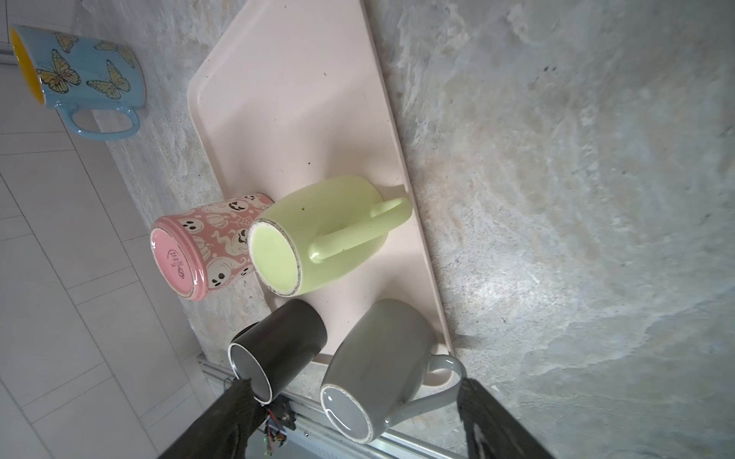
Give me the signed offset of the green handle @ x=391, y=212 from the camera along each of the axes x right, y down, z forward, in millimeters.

(27, -23, 186)

